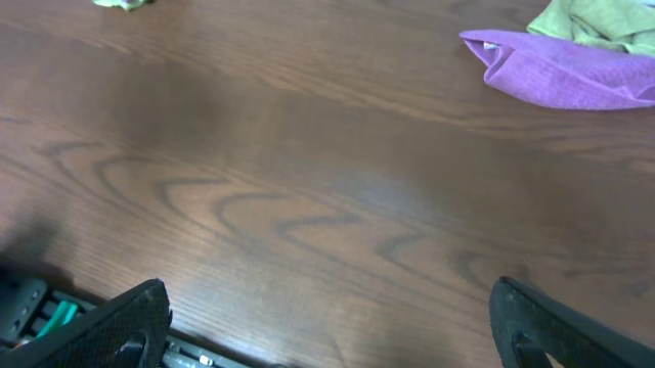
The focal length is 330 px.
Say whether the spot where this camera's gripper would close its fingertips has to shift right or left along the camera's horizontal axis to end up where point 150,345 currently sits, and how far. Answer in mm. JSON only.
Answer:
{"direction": "left", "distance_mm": 45}

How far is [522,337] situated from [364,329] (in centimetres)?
33.8

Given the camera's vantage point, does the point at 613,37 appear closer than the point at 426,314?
No

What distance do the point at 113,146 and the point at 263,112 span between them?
0.241m

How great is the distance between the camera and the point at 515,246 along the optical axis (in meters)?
0.420

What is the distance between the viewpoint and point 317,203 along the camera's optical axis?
45.9 centimetres

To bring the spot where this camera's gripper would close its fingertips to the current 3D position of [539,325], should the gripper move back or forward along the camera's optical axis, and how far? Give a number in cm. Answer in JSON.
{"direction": "back", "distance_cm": 2.1}

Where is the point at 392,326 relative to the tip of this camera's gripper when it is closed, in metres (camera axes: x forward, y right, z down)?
(0.296, 0.081, 0.136)

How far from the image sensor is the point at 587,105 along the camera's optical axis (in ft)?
1.579

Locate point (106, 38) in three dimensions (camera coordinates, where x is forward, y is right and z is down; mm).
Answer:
(615, -407, -270)

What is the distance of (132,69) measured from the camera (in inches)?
22.84

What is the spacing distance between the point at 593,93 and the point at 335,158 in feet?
1.250

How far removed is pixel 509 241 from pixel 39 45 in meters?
0.862

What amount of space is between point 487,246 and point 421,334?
5.52 inches

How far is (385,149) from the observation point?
488 mm

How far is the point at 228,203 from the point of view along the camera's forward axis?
0.466m

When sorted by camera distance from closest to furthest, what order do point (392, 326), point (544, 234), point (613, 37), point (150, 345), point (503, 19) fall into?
point (150, 345) < point (392, 326) < point (544, 234) < point (613, 37) < point (503, 19)

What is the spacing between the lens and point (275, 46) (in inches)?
22.93

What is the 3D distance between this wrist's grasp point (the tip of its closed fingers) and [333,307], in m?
0.330

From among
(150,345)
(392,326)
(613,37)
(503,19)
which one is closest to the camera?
(150,345)

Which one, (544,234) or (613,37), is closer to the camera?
(544,234)

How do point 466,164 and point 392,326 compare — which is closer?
point 392,326

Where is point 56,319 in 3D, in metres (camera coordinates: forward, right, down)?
(0.386, -0.314, 0.161)

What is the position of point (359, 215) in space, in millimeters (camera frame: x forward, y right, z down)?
(449, 48, 44)

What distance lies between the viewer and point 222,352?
39.0 centimetres

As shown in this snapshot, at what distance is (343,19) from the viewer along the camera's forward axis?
1.971 feet

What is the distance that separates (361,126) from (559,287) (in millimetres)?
330
